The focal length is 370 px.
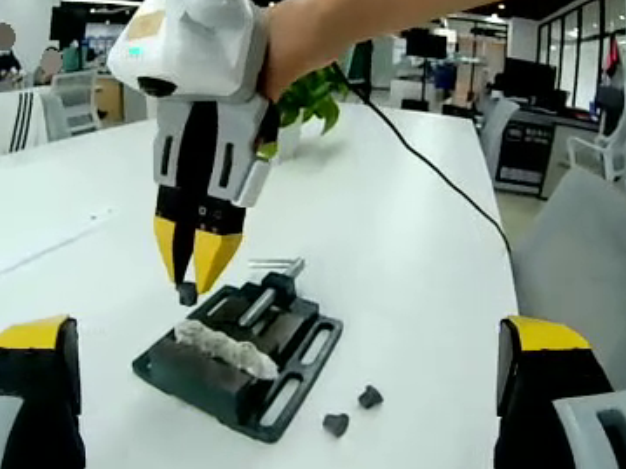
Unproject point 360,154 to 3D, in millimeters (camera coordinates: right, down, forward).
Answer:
(128, -213, 972)

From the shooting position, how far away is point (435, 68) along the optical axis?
480.3 centimetres

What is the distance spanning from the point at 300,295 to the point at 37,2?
5929 mm

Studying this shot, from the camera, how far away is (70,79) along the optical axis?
2341 mm

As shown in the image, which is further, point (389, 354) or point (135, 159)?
point (135, 159)

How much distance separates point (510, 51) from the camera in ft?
17.183

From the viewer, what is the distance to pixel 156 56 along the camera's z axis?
5.88 inches

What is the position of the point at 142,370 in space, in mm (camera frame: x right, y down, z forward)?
(-137, 119, 270)

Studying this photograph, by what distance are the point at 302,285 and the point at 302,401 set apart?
170mm

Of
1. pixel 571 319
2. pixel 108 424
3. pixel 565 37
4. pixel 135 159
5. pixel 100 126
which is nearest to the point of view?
pixel 108 424

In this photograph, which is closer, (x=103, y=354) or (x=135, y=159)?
(x=103, y=354)

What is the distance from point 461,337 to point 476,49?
635.0 cm

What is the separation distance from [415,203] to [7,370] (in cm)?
66.8

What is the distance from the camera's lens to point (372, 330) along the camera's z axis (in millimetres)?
357

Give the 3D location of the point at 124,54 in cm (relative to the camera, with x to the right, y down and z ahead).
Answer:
(-9.6, -8.8, 15.3)

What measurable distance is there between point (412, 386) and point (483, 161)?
86.6 centimetres

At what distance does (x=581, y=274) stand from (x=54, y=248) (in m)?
0.649

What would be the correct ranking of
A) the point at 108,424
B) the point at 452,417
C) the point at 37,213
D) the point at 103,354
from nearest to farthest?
the point at 108,424, the point at 452,417, the point at 103,354, the point at 37,213

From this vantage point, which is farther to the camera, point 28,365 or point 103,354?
point 103,354

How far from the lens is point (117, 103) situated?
3.866 m

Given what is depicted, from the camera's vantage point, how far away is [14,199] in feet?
1.734

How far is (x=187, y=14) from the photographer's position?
0.487 ft

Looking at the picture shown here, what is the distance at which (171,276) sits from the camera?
245 mm
